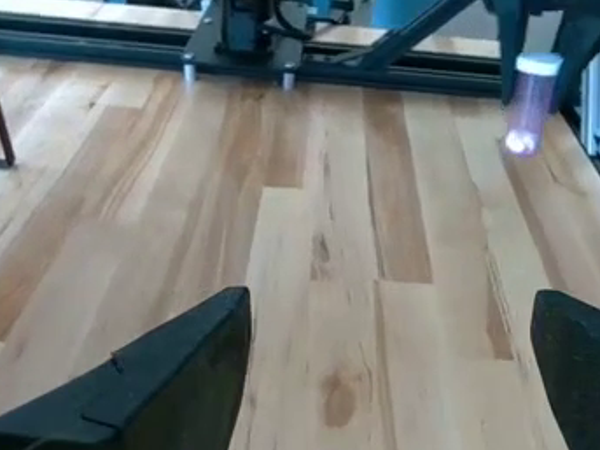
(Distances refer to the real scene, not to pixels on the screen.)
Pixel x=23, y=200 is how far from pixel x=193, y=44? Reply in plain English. About 27.2 centimeters.
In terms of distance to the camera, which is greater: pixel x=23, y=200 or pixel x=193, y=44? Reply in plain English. I think pixel x=193, y=44.
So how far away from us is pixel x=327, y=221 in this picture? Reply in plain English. I'd estimate 44.7 centimeters.
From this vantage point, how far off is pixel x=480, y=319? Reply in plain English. 37.5 centimeters, roughly.
